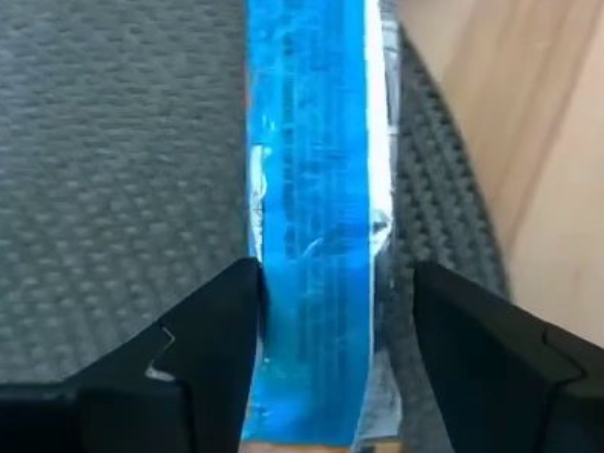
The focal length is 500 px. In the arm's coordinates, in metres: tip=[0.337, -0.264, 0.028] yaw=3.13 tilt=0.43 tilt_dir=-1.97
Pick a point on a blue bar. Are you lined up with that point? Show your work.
Blue bar: pixel (315, 175)
Going straight down, the gripper lands at: (337, 279)
Offset right in the image ~ -0.006 m
Offset up in the image ~ 0.022 m
Image right, in the arm's axes = (cos(yaw), sin(yaw)) = (cos(3.13), sin(3.13)) = (-1.000, 0.012)
Image up, in the arm's axes = (-sin(yaw), cos(yaw)) = (-0.012, -1.000)
Move = offset right * image right + offset up * image up = -0.006 * (-1.000, 0.012) + 0.022 * (-0.012, -1.000) = (0.006, -0.022) m
Target = tip + move = (0.337, -0.264) + (0.006, -0.022) = (0.343, -0.286) m
Length of the move = sqrt(0.006**2 + (-0.022)**2) = 0.023 m
Lined up (within 0.02 m)? 0.023 >= 0.02, so no
